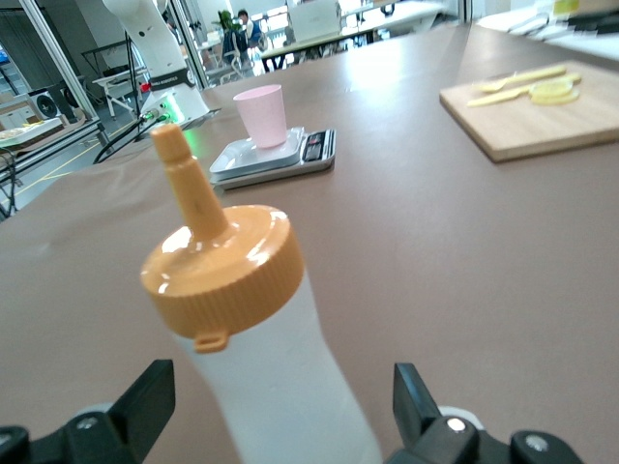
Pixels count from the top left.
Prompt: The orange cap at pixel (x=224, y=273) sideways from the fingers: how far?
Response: Close to 0.015 metres left.

